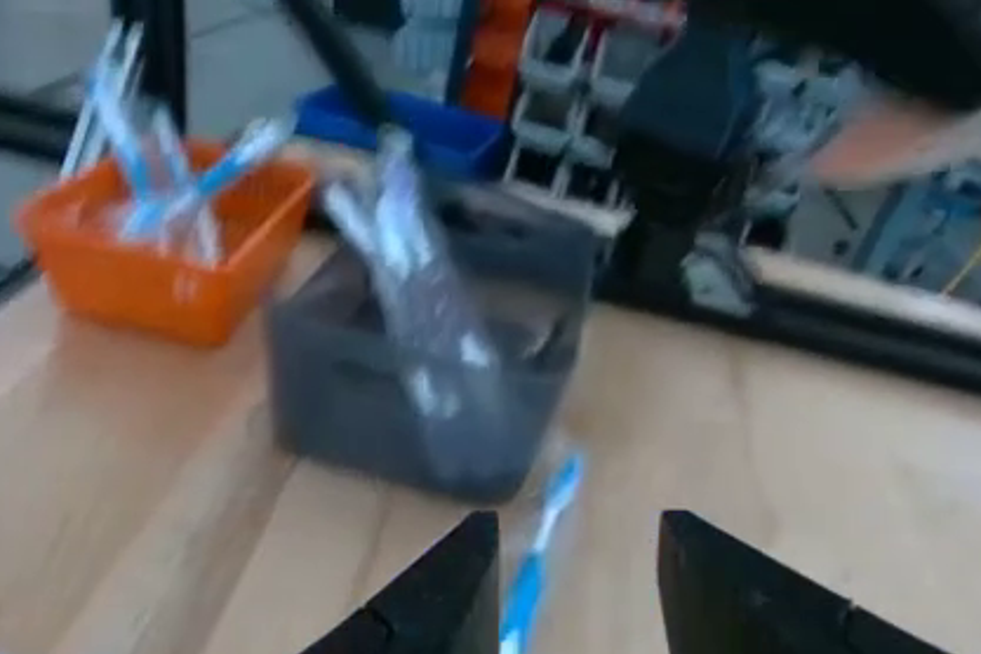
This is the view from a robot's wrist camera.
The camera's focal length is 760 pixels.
Moving straight along its axis, the tool tip reaches the level of the blue toothbrush @ (x=535, y=568) after 7.5 in.
To bring the jaws onto the blue toothbrush @ (x=535, y=568) vertically in the wrist view, the gripper should travel 4.9 in down.
